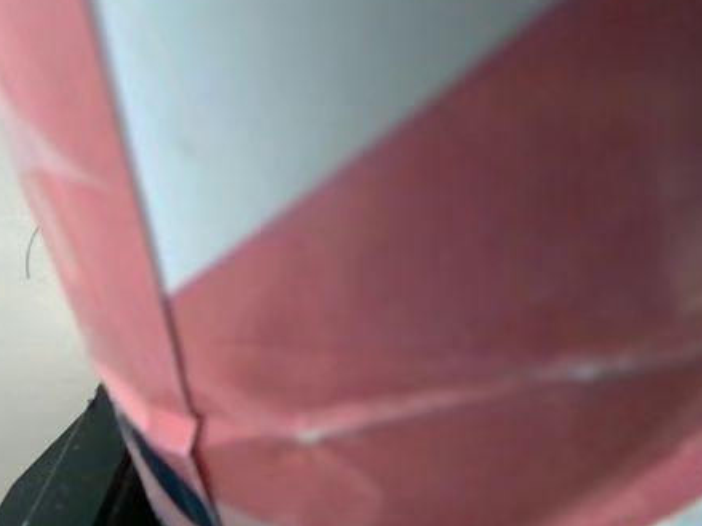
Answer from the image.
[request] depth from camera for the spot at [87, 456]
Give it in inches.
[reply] I'd say 2.6 inches.
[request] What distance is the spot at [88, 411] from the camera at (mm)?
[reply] Looks like 71 millimeters.
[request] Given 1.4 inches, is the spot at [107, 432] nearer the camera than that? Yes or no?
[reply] no
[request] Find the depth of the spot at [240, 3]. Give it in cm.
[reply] Close to 4.3 centimeters.
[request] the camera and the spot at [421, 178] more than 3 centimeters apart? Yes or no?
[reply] yes
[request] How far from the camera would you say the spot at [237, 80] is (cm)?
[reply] That's 4.5 centimeters.
